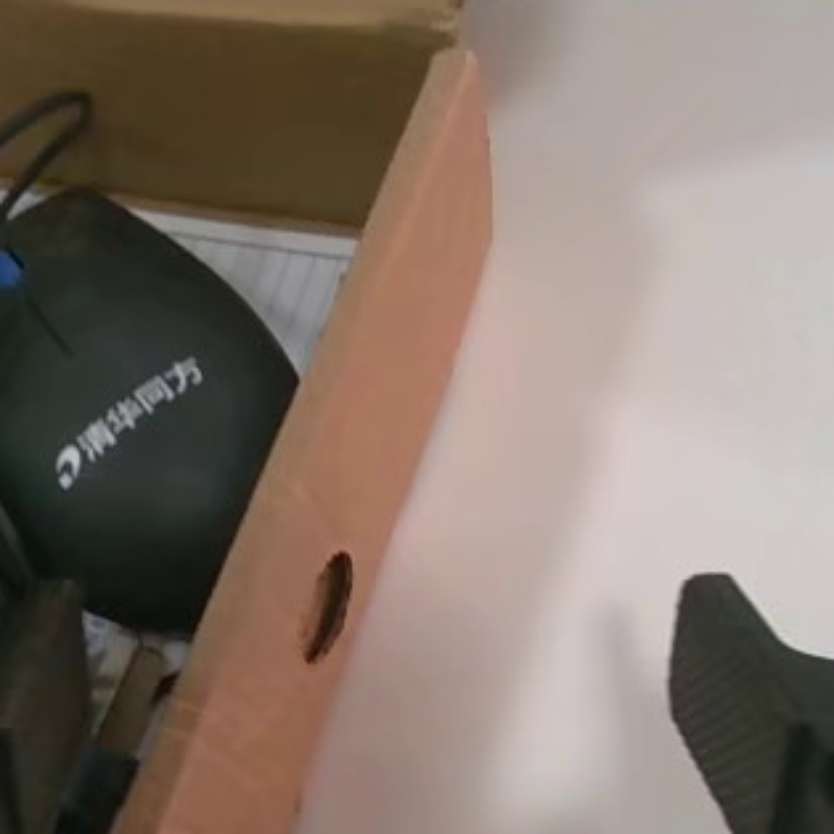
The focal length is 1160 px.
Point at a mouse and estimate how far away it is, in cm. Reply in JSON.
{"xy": [128, 427], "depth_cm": 19.6}
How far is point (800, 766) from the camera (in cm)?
11.9
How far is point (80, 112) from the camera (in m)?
0.242
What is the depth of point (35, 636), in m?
0.142
